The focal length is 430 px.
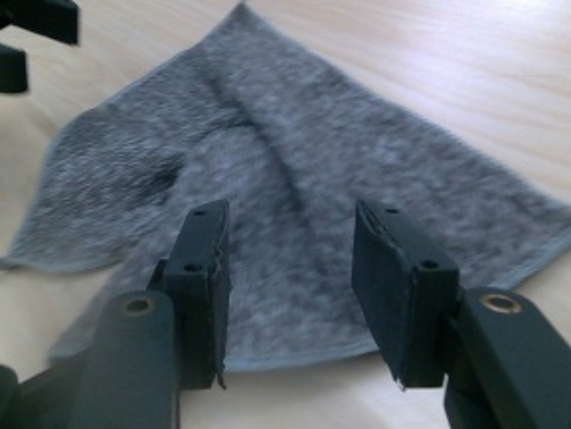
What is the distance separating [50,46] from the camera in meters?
0.402

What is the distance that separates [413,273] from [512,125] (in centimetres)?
18.4

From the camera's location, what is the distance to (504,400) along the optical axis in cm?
5.6

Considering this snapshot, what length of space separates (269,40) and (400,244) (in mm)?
276

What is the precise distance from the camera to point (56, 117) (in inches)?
12.46

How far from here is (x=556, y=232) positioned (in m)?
0.183

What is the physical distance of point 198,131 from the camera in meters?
0.260

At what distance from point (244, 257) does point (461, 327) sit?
0.431 feet

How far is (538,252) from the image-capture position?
0.587ft

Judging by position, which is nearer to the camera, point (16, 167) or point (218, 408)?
point (218, 408)

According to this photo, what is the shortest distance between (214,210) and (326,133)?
155 millimetres

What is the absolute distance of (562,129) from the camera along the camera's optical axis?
21.7 centimetres

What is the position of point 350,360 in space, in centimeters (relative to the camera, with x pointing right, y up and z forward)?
(2.4, -5.5, 16.4)

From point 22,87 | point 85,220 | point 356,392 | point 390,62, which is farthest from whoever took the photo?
point 390,62

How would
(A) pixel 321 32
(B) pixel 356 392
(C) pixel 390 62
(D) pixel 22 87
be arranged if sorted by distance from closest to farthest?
(B) pixel 356 392 → (D) pixel 22 87 → (C) pixel 390 62 → (A) pixel 321 32

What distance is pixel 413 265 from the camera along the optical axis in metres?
0.076

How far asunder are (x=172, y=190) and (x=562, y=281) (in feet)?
0.587

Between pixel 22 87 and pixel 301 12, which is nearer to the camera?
pixel 22 87

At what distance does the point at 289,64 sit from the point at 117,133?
12.6 centimetres

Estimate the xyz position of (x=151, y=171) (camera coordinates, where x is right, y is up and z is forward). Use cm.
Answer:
(-7.9, 2.6, 24.6)

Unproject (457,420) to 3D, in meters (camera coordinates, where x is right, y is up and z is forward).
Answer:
(0.027, -0.032, 0.069)

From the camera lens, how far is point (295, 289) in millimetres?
185

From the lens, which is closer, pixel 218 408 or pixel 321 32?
pixel 218 408
